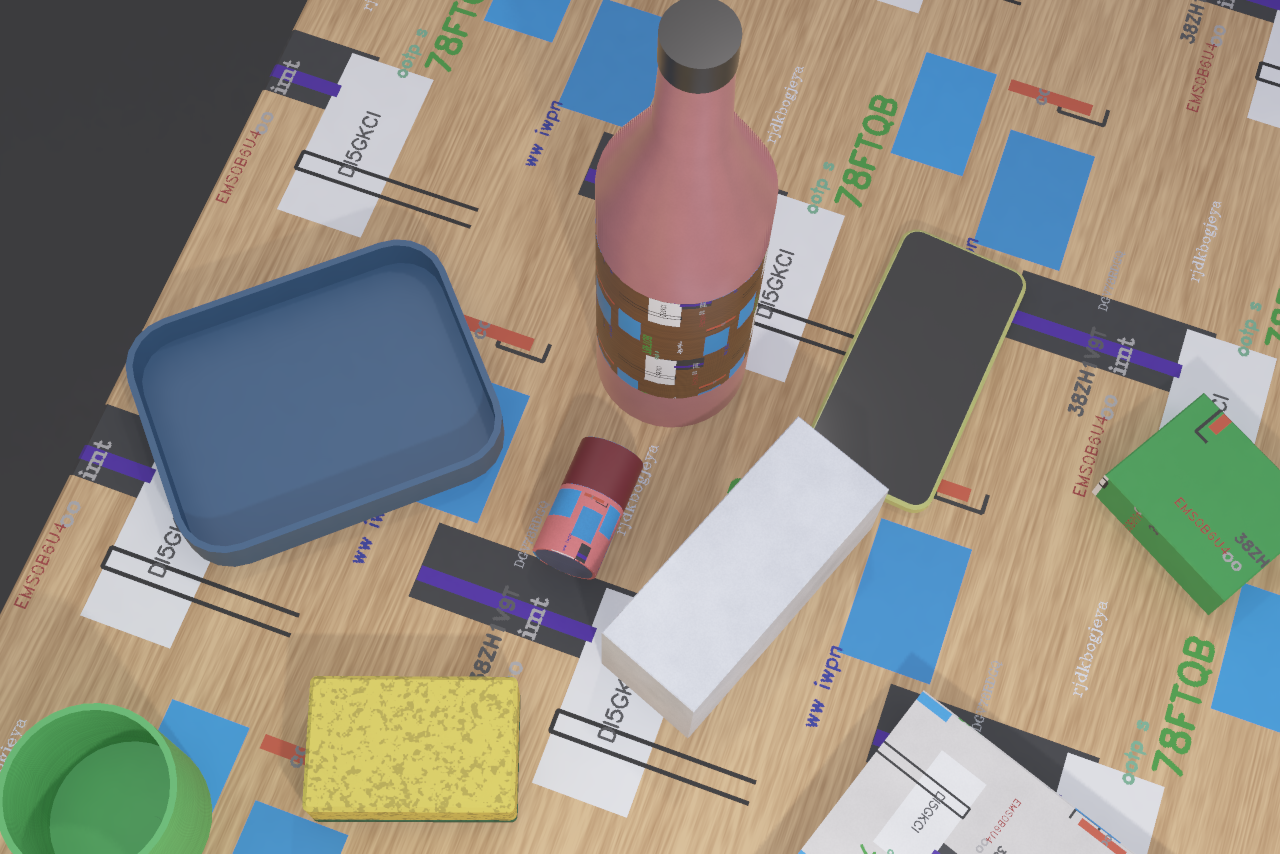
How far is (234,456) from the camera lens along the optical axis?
0.916 meters

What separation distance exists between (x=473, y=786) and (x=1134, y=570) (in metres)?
0.338

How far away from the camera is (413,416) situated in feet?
3.036

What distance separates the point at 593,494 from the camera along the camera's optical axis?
882 mm

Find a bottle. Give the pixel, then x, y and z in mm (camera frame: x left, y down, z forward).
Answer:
(682,230), at (-17, -78, 741)

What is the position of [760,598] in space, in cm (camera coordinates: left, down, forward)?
(-5.4, 7.7, 83.6)

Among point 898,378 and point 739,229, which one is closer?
point 739,229

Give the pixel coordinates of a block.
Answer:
[742,576]

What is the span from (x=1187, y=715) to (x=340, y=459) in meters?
0.427

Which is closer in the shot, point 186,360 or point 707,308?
point 707,308

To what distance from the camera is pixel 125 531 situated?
905 millimetres

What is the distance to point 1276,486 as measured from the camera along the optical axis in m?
0.895

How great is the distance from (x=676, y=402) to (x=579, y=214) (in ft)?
0.434

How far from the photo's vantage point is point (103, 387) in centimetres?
168.7

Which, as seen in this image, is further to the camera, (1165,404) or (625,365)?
(1165,404)

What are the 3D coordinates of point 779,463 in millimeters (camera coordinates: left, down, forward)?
(-64, 17, 859)

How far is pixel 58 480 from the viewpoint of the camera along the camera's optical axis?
1.655 m

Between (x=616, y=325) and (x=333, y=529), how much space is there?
179 millimetres

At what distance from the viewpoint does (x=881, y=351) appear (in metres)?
0.937
